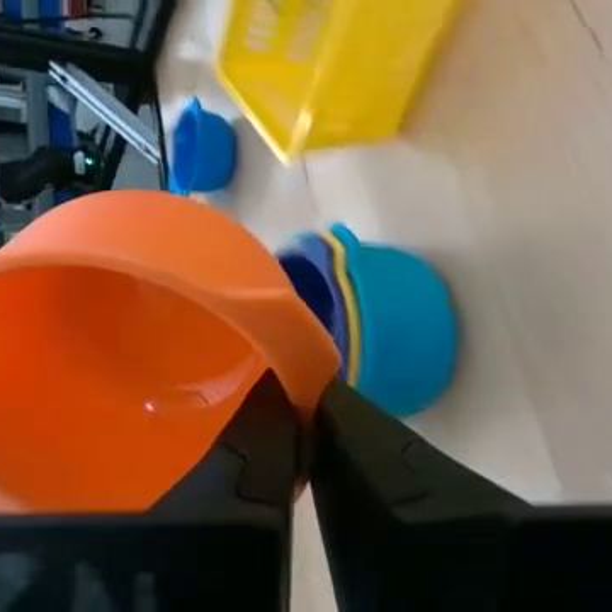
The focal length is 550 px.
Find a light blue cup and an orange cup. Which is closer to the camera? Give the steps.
Light blue cup: at (405, 300), depth ≈ 20.7 cm
Orange cup: at (102, 332), depth ≈ 13.1 cm
Comparison: 13.1 < 20.7
Closer: orange cup
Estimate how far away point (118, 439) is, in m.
0.131
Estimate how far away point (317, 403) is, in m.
0.090
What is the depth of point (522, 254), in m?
0.199
